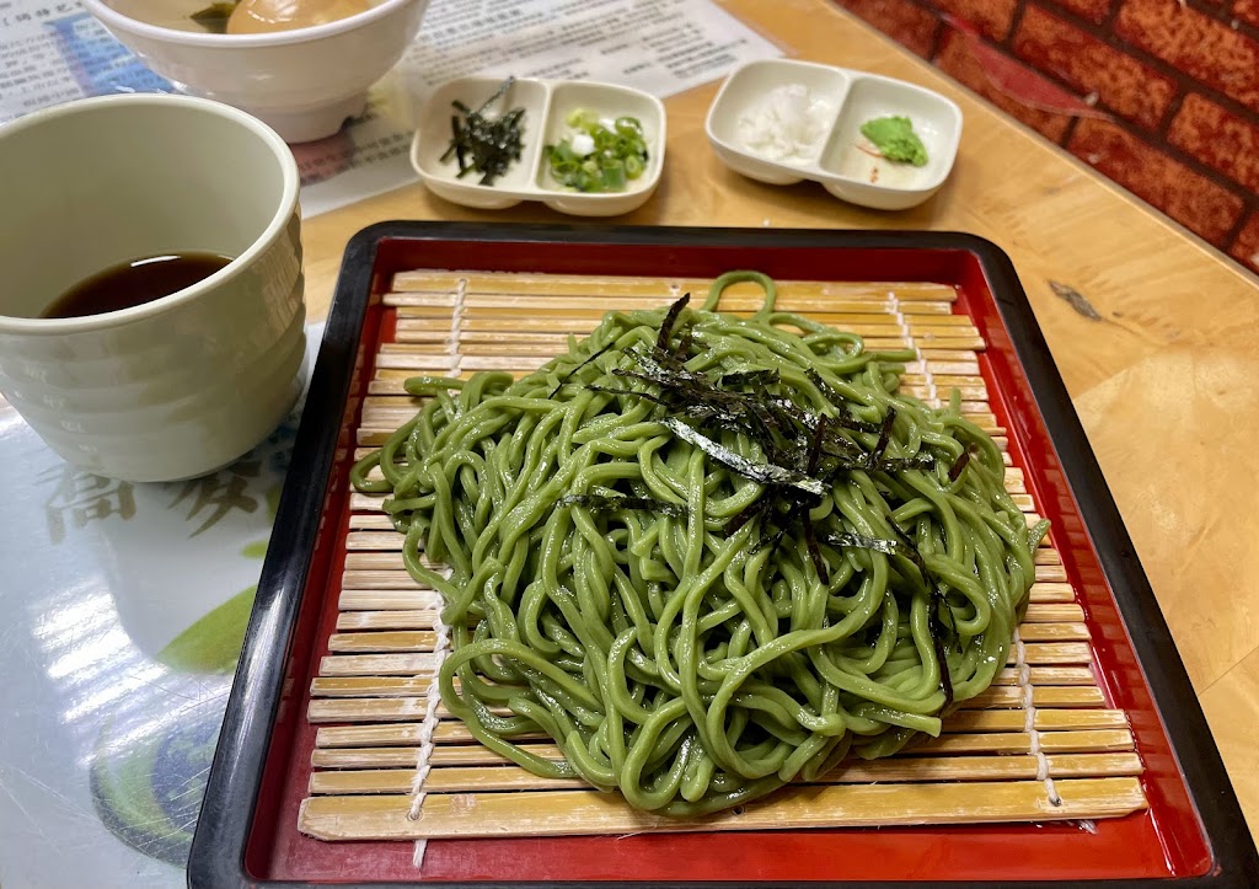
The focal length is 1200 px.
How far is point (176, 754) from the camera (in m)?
0.300
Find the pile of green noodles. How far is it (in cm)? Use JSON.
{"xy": [694, 585], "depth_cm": 30.1}
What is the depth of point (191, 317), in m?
0.289
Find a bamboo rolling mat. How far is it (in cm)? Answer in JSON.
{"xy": [493, 794], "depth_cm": 29.4}
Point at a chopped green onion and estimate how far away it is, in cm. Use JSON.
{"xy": [604, 154], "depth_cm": 46.6}
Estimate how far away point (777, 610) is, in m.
0.304
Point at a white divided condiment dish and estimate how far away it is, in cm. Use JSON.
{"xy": [534, 138], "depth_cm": 48.4}
